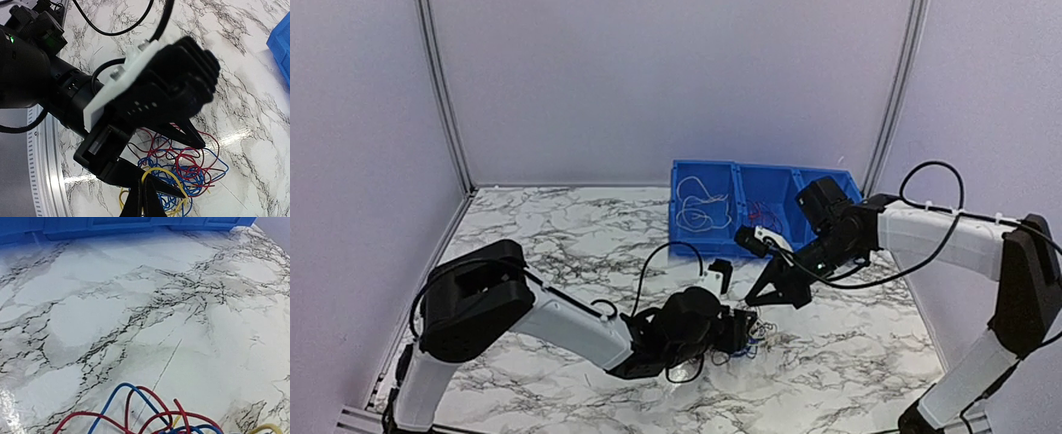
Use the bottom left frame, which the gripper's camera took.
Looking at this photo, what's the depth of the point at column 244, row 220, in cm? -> 34.2 centimetres
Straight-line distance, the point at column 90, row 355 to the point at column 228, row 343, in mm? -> 119 millimetres
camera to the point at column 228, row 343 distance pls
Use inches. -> 8.8 inches
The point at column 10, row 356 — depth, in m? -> 0.155 metres
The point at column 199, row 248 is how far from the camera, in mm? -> 310 millimetres
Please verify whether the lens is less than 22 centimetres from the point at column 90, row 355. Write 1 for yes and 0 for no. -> 1
